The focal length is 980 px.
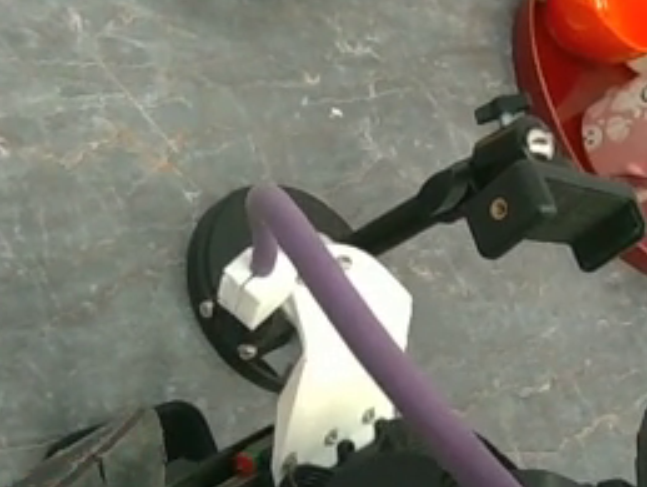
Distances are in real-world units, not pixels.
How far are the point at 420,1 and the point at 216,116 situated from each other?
227mm

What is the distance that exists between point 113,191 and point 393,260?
17.3 centimetres

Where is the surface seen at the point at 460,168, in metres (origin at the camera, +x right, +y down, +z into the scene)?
(0.055, -0.029, 0.388)

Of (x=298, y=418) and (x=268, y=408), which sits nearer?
(x=298, y=418)

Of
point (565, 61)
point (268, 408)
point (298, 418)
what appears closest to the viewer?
point (298, 418)

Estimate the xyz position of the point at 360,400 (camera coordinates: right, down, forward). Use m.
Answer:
(0.012, 0.049, 0.302)

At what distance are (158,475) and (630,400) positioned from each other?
57.6 cm

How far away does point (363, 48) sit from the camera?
2.066 feet

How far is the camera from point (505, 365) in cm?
59.9

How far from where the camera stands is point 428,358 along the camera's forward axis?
1.830 ft

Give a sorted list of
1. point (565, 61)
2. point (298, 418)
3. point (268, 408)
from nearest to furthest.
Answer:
point (298, 418), point (268, 408), point (565, 61)

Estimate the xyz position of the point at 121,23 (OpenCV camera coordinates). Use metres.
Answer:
(-0.101, -0.111, 0.515)

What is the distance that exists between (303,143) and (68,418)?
21.9 centimetres

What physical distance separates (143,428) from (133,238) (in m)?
0.33

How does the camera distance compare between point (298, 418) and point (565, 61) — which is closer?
point (298, 418)

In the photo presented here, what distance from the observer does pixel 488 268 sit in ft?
2.05

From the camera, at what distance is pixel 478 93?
0.69m

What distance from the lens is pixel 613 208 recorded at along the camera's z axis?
0.39 meters

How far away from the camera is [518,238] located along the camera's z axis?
1.167 ft

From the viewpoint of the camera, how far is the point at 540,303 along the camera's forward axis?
0.64 meters

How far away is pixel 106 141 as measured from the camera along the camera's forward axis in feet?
1.57

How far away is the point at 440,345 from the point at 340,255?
0.26m
